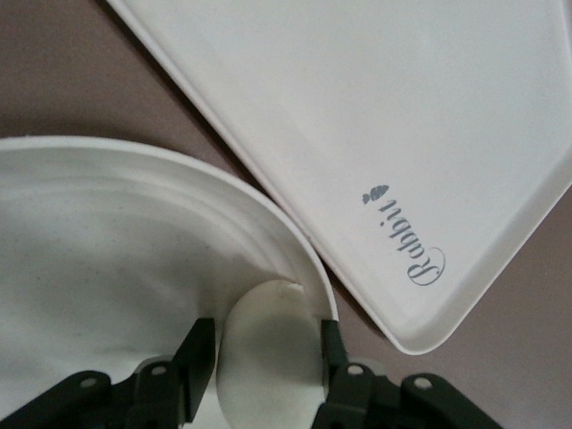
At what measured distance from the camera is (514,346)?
0.976 ft

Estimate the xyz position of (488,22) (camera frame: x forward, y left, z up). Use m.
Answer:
(0.192, -0.106, 0.101)

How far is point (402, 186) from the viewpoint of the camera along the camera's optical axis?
7.59 inches

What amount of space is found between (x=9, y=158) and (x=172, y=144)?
0.162 feet

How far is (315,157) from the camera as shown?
16.3cm

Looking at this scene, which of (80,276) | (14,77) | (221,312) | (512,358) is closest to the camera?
(14,77)

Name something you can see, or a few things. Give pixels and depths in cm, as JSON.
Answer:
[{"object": "tray", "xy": [383, 94], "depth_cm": 17.2}, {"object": "plate", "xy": [95, 248], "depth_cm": 13.0}, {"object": "small pale bun", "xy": [267, 372], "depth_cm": 13.8}]

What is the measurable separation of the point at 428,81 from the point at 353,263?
0.098 meters

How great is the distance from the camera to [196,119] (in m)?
0.137

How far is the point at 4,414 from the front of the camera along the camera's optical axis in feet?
0.426

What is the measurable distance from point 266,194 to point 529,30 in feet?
0.598

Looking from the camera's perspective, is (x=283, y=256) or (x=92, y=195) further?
(x=283, y=256)

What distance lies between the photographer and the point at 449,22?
7.07 inches

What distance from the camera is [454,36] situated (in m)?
0.183

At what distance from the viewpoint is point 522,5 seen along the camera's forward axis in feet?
0.657

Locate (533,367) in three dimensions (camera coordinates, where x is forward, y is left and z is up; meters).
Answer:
(0.324, -0.218, -0.135)

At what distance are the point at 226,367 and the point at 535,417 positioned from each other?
0.362m

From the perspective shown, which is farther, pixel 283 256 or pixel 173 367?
pixel 283 256
